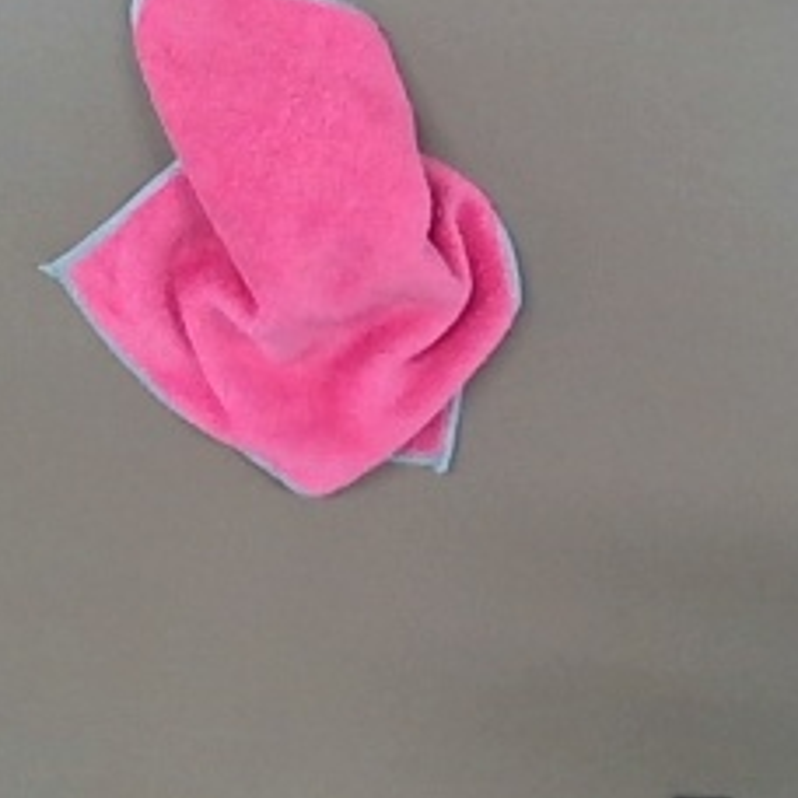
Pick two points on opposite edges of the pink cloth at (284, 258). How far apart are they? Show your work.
Actual span: about 19.5 cm
Edge pixels: (219, 440), (370, 22)
Apparent span = sqrt((370 - 219)^2 + (440 - 22)^2) = 444 px
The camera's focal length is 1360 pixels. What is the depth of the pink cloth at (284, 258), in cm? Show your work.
Distance from the camera = focal length * actual span / apparent span = 1360 * 19.5 / 444 = 59.7 cm
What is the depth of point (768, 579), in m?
0.623
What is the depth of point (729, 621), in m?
0.627
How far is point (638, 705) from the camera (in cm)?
63.4
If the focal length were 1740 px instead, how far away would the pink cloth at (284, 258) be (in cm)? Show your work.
Distance from the camera = focal length * actual span / apparent span = 1740 * 19.5 / 444 = 76.4 cm
